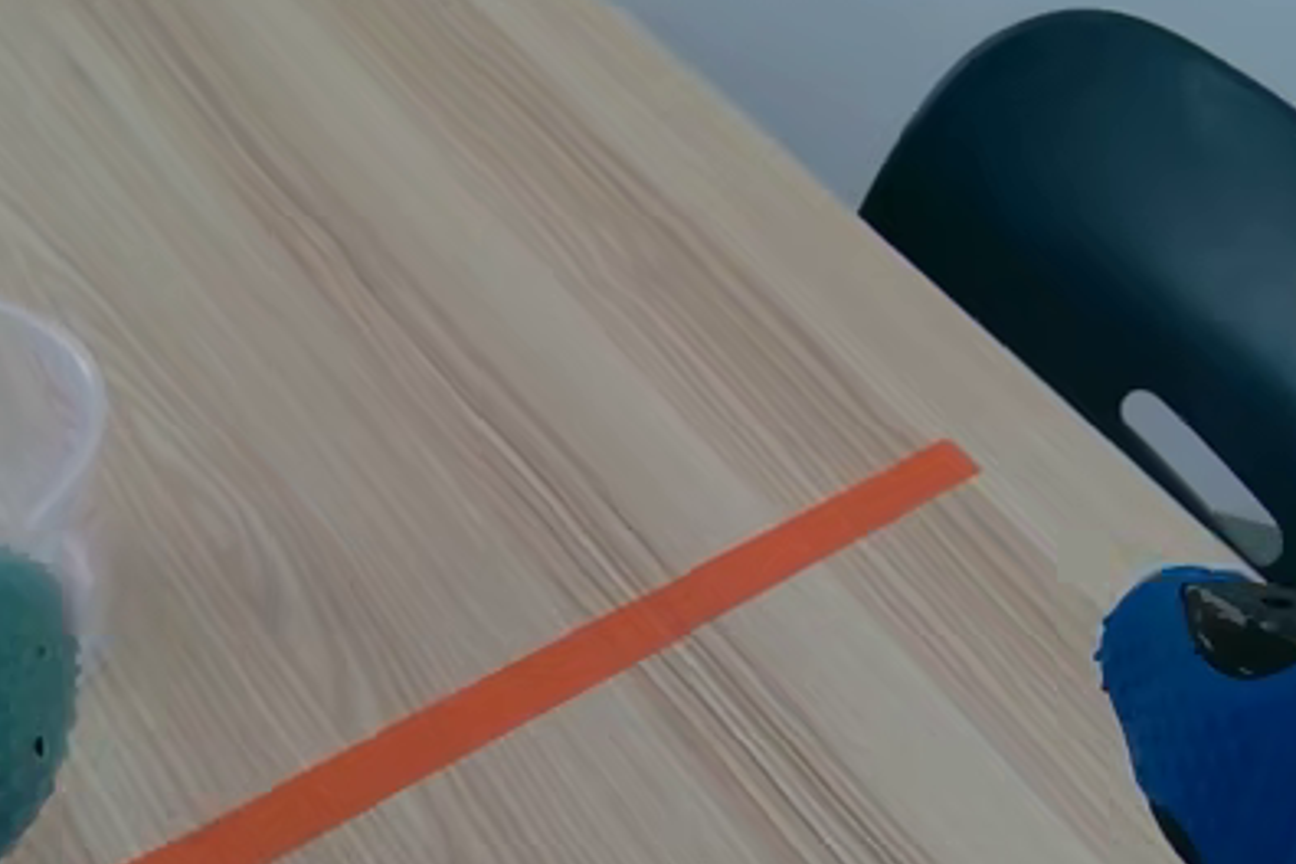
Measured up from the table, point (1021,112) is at 2.2 cm.
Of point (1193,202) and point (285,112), point (1193,202) is higher.
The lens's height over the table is 34.6 cm.
